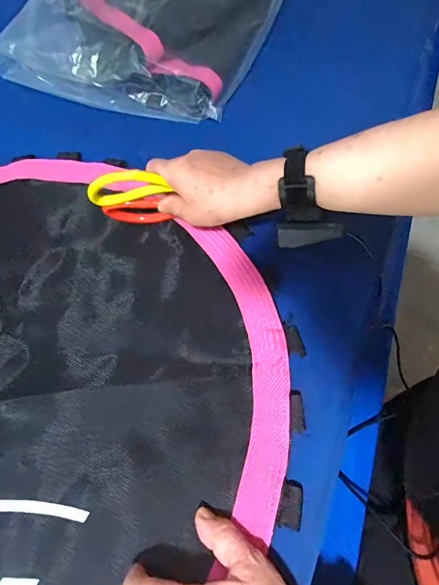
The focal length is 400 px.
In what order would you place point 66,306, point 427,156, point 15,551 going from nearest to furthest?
1. point 427,156
2. point 15,551
3. point 66,306

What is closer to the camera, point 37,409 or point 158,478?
point 158,478

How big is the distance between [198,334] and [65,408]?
0.16 m

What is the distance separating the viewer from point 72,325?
475 mm

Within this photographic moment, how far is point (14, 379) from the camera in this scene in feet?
1.47

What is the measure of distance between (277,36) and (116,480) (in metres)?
0.79

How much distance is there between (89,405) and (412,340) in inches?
39.43

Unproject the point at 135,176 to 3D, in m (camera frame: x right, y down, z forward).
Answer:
(-0.092, -0.128, 0.445)

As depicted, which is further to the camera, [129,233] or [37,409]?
[129,233]

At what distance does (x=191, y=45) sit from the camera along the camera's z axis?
64.5cm

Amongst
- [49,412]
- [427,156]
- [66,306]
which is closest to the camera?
[427,156]

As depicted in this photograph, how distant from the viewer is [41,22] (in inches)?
25.66

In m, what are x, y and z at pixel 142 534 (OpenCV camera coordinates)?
(-0.068, 0.216, 0.368)

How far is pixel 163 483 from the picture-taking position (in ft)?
1.27

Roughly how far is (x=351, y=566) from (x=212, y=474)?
0.16 metres

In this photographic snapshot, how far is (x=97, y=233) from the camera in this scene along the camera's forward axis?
53.3cm

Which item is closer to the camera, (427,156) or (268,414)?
(427,156)

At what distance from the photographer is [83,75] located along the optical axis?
0.64 metres

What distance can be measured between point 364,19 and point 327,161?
2.184ft

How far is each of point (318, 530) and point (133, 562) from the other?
180 millimetres

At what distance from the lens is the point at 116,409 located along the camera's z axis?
16.61 inches

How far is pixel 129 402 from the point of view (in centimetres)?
42.3

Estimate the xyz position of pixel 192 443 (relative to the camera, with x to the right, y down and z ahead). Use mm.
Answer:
(-26, 149, 402)
